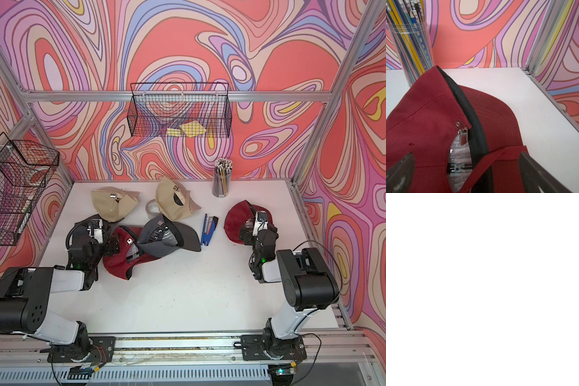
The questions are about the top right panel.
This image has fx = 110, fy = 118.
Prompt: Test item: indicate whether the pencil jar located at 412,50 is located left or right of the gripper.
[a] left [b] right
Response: a

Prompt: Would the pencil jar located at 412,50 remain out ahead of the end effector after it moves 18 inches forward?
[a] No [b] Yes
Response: a

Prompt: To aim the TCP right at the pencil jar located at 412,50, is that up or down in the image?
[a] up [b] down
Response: a

